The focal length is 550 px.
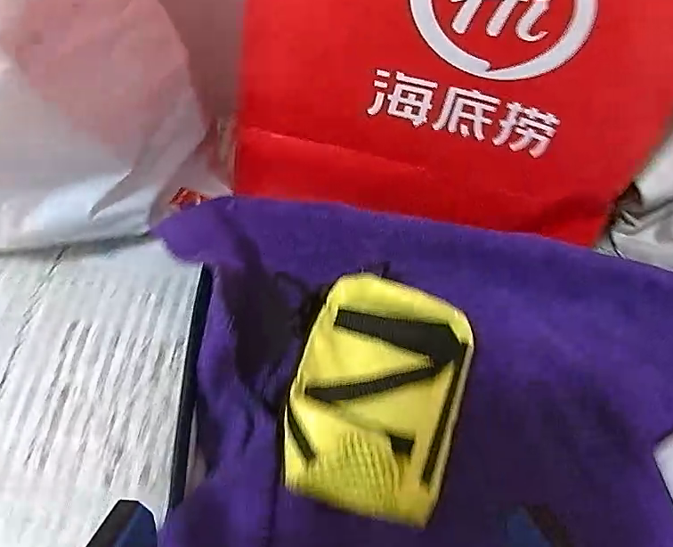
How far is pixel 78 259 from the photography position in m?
0.269

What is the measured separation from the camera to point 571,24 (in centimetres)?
22.3

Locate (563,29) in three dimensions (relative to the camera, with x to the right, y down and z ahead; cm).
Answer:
(10.5, -11.9, 22.5)

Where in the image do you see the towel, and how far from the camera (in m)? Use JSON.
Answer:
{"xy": [565, 370], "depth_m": 0.279}

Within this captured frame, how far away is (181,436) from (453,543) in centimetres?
11.9

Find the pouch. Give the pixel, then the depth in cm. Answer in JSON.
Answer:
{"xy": [377, 403], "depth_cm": 22.2}

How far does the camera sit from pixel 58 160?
0.218m

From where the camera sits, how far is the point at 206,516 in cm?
17.4

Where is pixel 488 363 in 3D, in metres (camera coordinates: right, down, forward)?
(0.078, 0.045, 0.272)

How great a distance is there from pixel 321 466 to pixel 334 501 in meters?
0.020

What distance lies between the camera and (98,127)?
0.222m

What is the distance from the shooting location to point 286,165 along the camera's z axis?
0.981ft

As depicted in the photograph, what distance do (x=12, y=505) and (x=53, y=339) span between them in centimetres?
8.3

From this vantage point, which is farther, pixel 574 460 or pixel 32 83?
pixel 574 460

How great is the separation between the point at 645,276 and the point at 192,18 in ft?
1.034

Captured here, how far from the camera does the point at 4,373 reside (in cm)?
21.7

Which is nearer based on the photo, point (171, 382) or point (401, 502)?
point (401, 502)

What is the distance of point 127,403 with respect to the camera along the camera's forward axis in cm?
22.2

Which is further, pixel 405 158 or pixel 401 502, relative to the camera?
pixel 405 158
